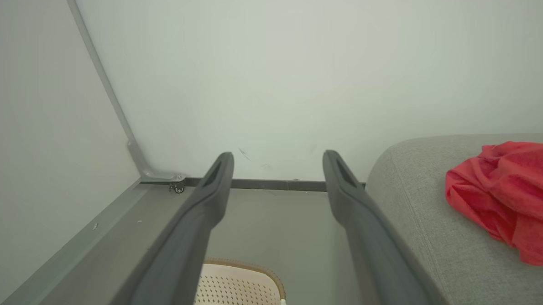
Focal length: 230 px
Comparing how far the point at (96, 144) and the point at (210, 211) are from the camera, the nearer is the point at (210, 211).
In camera coordinates, the point at (134, 122) has a depth of 92.8 centimeters.
Of the point at (288, 255) and the point at (236, 103), the one farther from the camera is the point at (236, 103).
From the look of it, the point at (511, 52) is 53.7 centimeters from the camera.
The point at (118, 219) lies at roughly 87.3 centimeters from the camera.
The direct distance between the point at (134, 122) and the point at (511, 52) works out to 120.9 centimeters.
Measured point to point, the point at (96, 144) and the point at (288, 255) are 78.2 centimeters apart.
